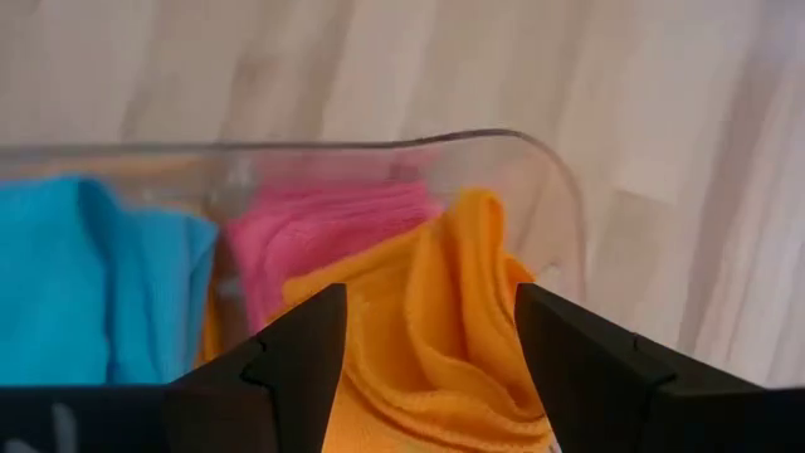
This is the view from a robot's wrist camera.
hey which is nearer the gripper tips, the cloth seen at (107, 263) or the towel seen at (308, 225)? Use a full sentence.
Of the two candidates, the cloth seen at (107, 263) and the towel seen at (308, 225), the one nearest the TCP is the towel.

